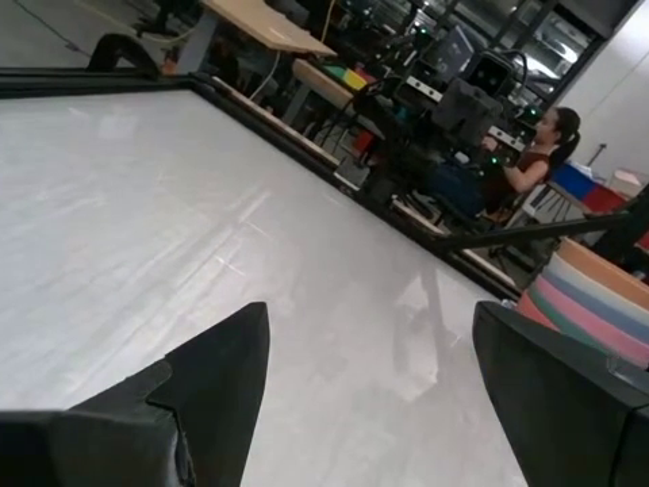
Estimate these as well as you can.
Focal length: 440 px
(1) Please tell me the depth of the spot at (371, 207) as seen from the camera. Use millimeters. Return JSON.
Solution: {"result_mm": 784}
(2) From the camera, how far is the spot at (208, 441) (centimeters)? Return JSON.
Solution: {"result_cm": 6.9}
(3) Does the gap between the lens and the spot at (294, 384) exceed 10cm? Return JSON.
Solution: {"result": true}
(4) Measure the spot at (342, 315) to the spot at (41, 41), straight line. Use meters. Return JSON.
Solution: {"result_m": 3.231}
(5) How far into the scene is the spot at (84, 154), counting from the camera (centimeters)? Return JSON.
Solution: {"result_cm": 41.8}
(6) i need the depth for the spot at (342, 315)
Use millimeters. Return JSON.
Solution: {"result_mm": 449}
